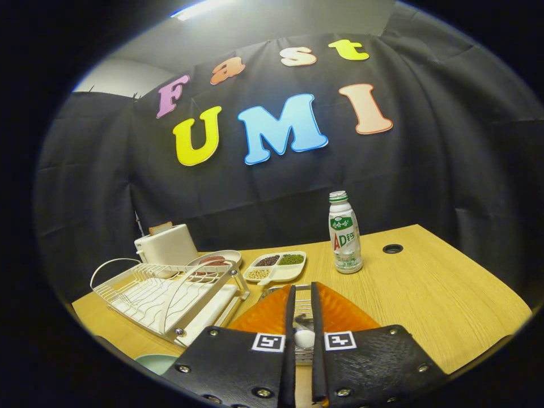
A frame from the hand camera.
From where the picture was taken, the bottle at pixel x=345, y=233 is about 33.3 centimetres away.
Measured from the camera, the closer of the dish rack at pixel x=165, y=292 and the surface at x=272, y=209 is the dish rack at pixel x=165, y=292.
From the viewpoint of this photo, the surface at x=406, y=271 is 27.2 centimetres away.
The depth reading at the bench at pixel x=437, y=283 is 19.2 centimetres.
